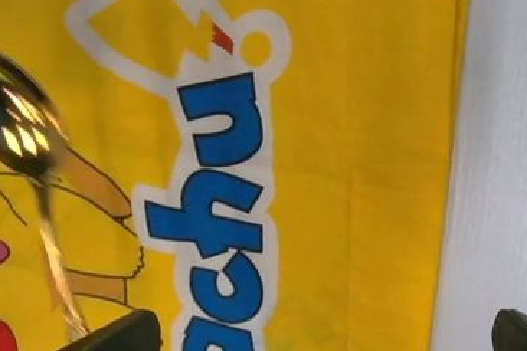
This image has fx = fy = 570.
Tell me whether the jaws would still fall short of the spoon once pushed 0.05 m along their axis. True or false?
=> True
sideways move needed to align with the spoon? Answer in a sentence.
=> It's 0.116 m to the left.
